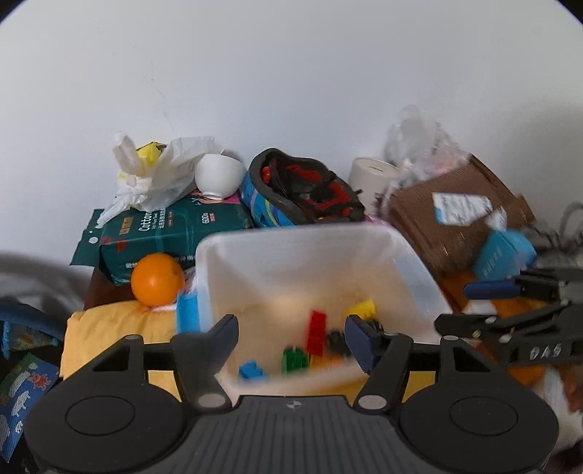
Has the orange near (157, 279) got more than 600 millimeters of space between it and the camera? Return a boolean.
False

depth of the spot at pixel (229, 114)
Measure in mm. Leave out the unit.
465

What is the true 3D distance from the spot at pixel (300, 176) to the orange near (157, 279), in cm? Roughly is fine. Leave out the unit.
37

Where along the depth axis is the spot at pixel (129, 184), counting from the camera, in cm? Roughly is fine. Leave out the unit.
34

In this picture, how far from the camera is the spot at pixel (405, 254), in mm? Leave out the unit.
345

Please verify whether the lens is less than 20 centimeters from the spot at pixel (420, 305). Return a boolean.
False

